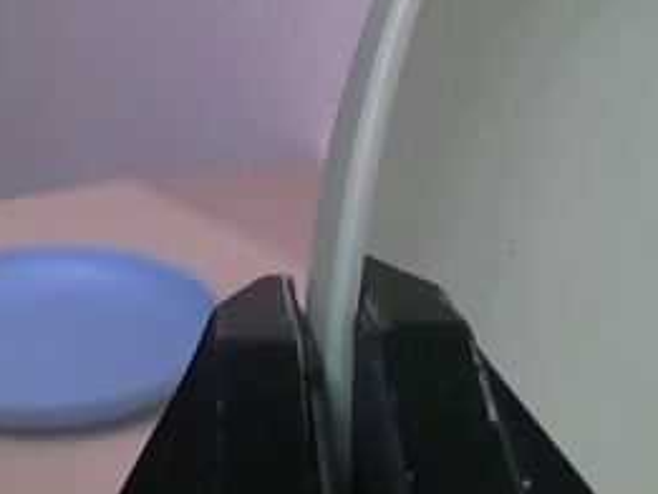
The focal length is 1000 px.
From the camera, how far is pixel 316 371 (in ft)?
0.249

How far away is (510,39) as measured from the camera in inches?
4.77

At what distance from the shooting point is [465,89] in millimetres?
117

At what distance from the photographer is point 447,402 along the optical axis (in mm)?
70

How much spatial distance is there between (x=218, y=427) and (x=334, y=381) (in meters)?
0.013

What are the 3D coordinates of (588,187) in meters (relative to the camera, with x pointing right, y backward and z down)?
(0.033, -0.131, -0.008)

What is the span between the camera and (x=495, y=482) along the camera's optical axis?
0.067 metres

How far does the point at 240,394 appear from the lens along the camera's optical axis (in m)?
0.070

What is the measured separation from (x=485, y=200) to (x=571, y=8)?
0.090 ft

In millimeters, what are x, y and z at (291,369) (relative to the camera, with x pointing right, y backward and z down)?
(-3, -72, 9)

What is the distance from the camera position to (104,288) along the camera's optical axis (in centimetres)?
58.5

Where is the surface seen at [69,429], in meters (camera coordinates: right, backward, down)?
(-0.120, -0.451, 0.085)

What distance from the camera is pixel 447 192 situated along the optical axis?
4.55 inches

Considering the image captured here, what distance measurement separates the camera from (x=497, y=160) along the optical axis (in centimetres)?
12.2

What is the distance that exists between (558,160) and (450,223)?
0.066ft
